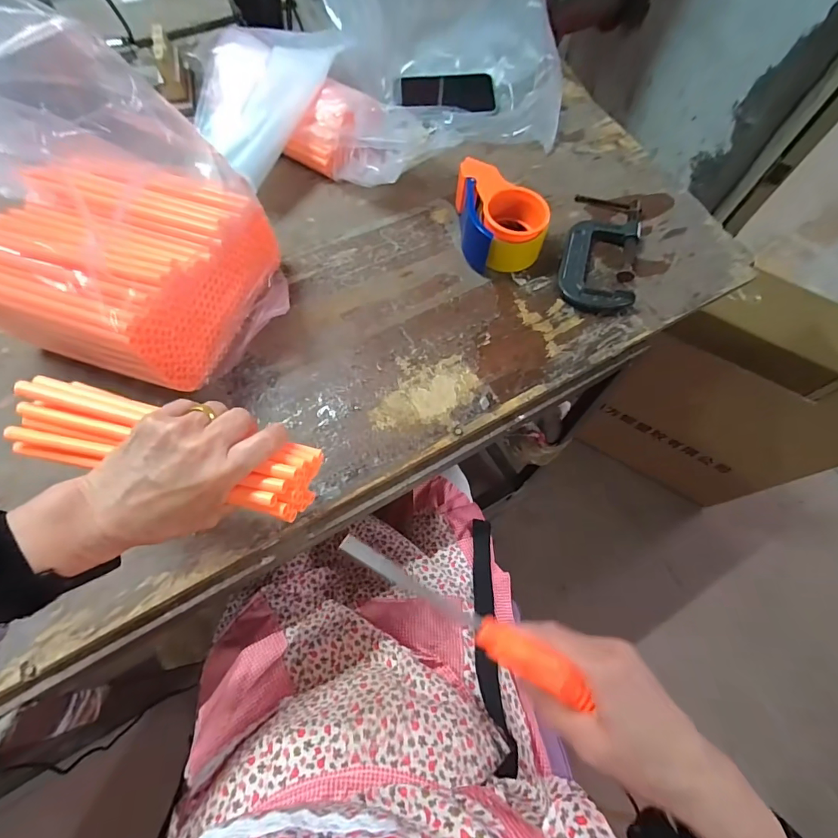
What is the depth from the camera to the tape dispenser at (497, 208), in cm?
54.7
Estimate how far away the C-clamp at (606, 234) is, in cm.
55.2
